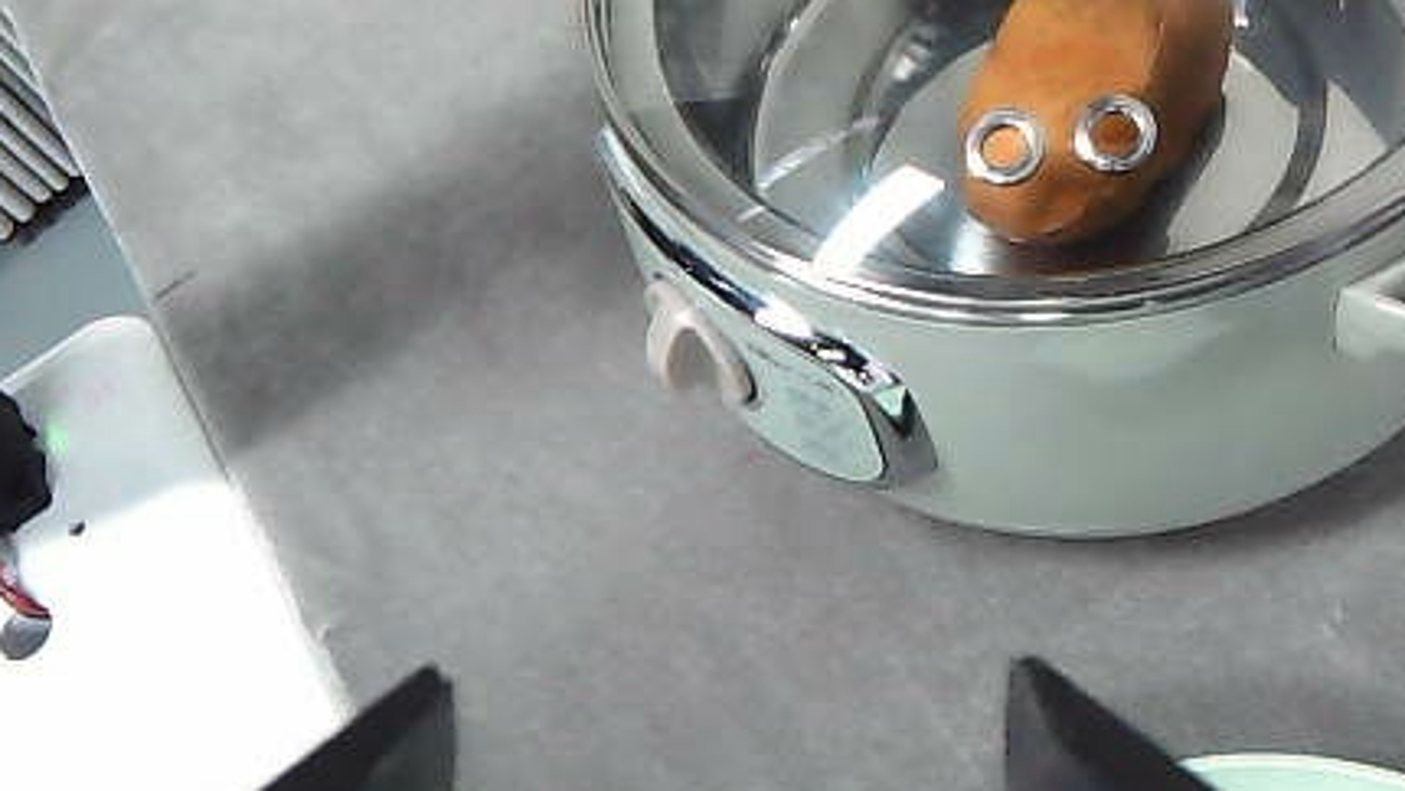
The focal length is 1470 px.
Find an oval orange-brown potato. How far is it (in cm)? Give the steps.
Location: (1096, 86)
Opposite edges: (1000, 25), (1190, 151)
Apparent size = √((1190 - 1000)² + (151 - 25)²) = 228 px
Real size ≈ 6.1 cm
Distance = focal length × real size / apparent size = 1470 × 6.1 / 228 = 39.3 cm
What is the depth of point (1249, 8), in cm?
43.9
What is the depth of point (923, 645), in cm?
41.2
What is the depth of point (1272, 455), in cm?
35.5
